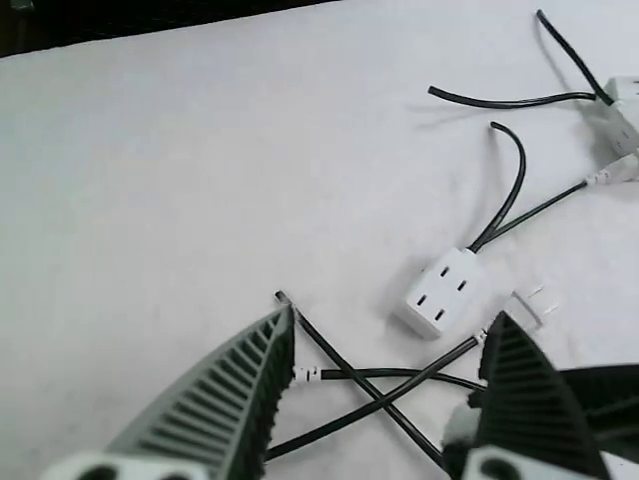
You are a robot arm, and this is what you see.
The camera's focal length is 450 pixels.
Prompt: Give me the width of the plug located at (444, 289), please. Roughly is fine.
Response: 3 cm

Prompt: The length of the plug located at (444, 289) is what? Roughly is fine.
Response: 6 cm

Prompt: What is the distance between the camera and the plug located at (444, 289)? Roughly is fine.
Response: 26 cm

